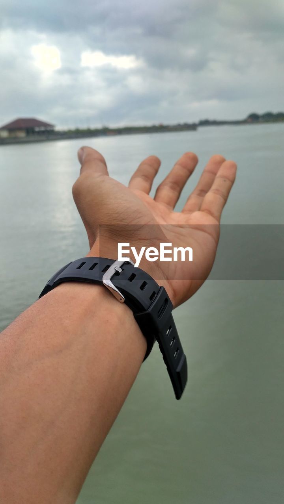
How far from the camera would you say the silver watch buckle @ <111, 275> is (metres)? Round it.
0.42
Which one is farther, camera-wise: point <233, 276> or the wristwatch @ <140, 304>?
point <233, 276>
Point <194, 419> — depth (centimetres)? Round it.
45
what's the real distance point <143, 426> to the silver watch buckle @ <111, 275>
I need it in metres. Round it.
0.12
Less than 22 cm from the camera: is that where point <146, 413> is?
No
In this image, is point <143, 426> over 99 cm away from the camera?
No
